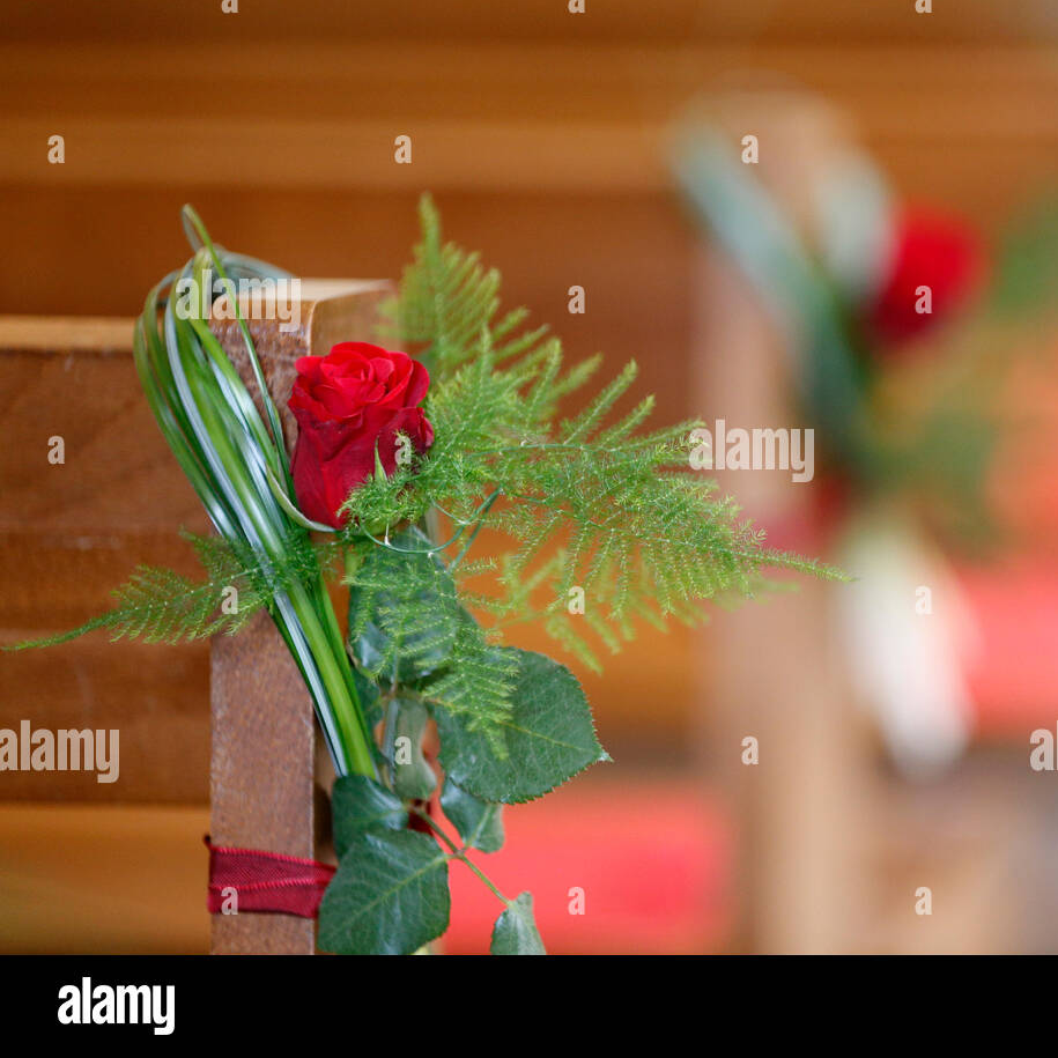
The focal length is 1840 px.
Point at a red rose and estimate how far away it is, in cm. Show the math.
Pixel: (352, 421)
Edge pixels: (304, 512), (390, 352)
Span in pixels = sqrt((390 - 304)**2 + (512 - 352)**2) = 182 px
Actual span ~ 6.9 cm
Distance = focal length * actual span / span in pixels = 1840 * 6.9 / 182 = 69.8 cm
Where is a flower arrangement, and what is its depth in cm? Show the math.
Pixel: (414, 563)
Edge pixels: (185, 208), (540, 948)
Span in pixels = sqrt((540 - 185)**2 + (948 - 208)**2) = 821 px
Actual span ~ 31.7 cm
Distance = focal length * actual span / span in pixels = 1840 * 31.7 / 821 = 71.0 cm
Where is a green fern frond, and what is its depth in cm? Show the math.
Pixel: (556, 474)
Edge pixels: (399, 298), (701, 619)
Span in pixels = sqrt((701 - 399)**2 + (619 - 298)**2) = 441 px
Actual span ~ 17.0 cm
Distance = focal length * actual span / span in pixels = 1840 * 17.0 / 441 = 70.9 cm
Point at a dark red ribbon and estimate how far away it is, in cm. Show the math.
Pixel: (266, 881)
Edge pixels: (209, 872), (324, 888)
Span in pixels = sqrt((324 - 209)**2 + (888 - 872)**2) = 116 px
Actual span ~ 4.7 cm
Distance = focal length * actual span / span in pixels = 1840 * 4.7 / 116 = 74.6 cm
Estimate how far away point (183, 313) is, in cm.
70.7
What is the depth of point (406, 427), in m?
0.701
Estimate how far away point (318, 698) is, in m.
0.729
